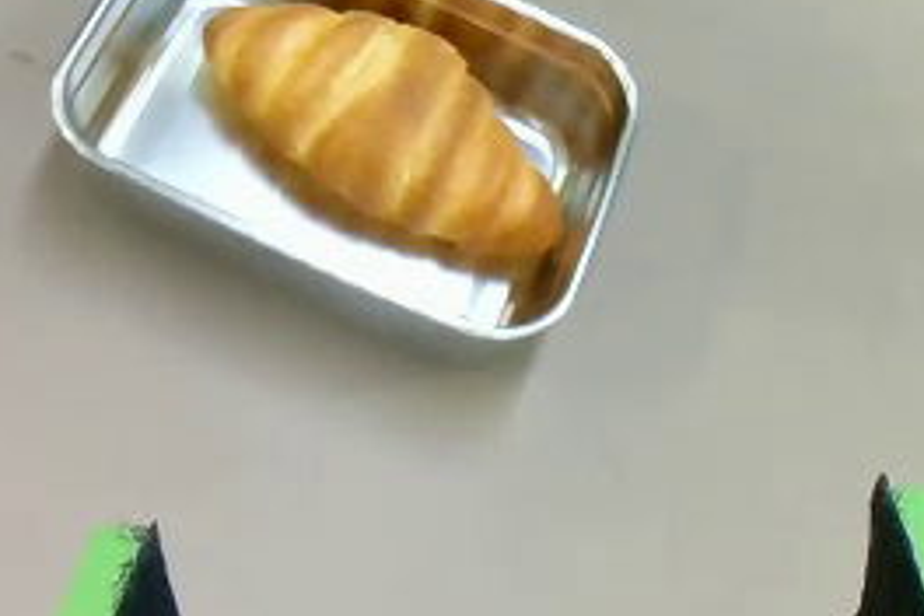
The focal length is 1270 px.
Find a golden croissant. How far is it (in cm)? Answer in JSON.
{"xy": [365, 103], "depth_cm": 43.7}
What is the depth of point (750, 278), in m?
0.496
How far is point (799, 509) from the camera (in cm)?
45.4
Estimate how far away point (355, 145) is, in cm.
43.7
